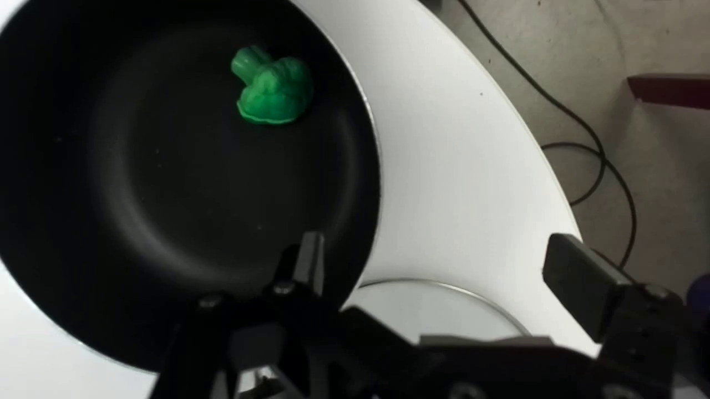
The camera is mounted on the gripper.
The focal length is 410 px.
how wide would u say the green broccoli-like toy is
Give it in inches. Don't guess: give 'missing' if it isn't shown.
Roughly 1.9 inches
